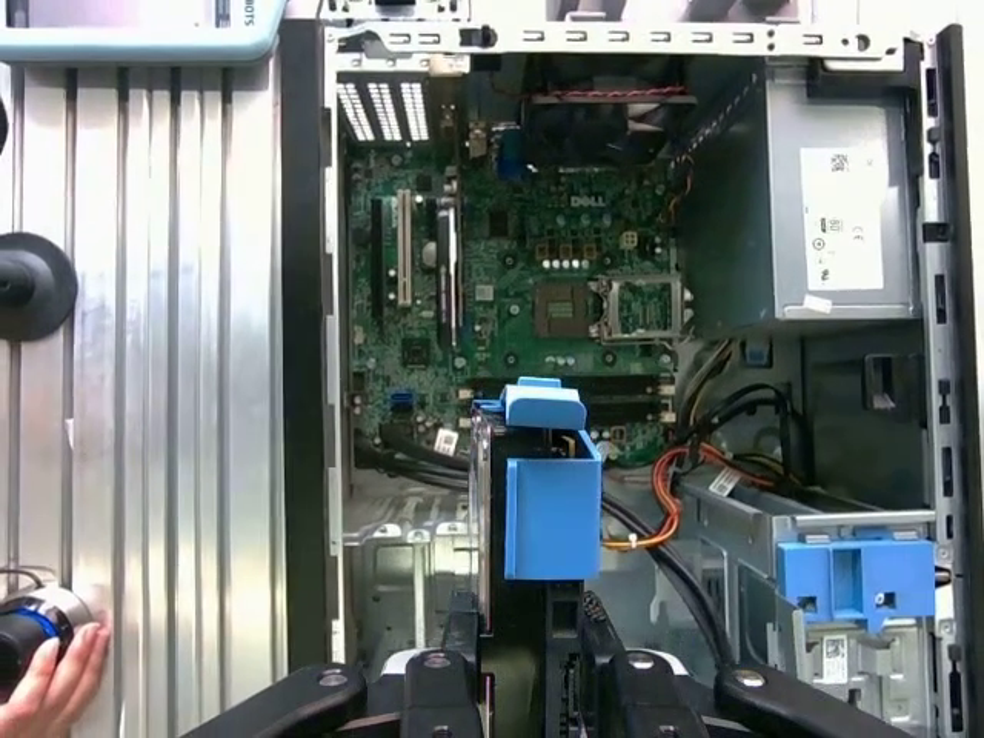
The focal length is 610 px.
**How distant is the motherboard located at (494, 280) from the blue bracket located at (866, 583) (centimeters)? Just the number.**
30.3

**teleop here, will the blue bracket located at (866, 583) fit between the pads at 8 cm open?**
yes

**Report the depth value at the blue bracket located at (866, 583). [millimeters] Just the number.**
310

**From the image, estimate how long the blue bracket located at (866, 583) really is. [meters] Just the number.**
0.083

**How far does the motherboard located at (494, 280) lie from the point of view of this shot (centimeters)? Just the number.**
46.1

